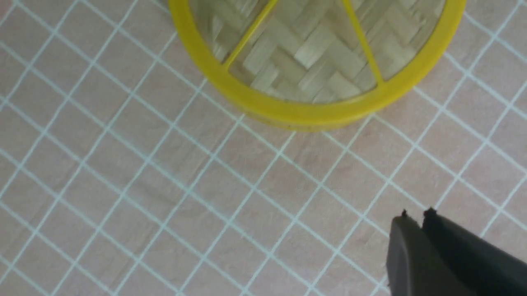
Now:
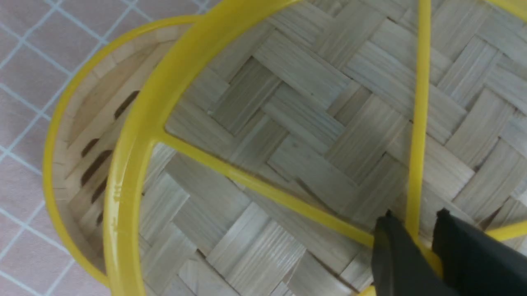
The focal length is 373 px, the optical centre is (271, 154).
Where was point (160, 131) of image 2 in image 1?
out of view
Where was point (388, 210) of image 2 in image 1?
moved
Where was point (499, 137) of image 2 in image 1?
out of view
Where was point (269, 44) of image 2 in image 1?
out of view
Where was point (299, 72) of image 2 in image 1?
out of view
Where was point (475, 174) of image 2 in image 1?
out of view
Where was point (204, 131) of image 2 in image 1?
out of view
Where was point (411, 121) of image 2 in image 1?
out of view
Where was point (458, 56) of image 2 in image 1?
out of view
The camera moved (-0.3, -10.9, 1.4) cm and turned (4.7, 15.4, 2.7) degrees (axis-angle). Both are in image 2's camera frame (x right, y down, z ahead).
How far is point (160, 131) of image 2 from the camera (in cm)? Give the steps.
In image 1: out of view, so can't triangulate
Estimated depth ≈ 14.8 cm
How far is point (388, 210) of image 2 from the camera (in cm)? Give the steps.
In image 1: it moved, so can't triangulate
Estimated depth ≈ 12.4 cm
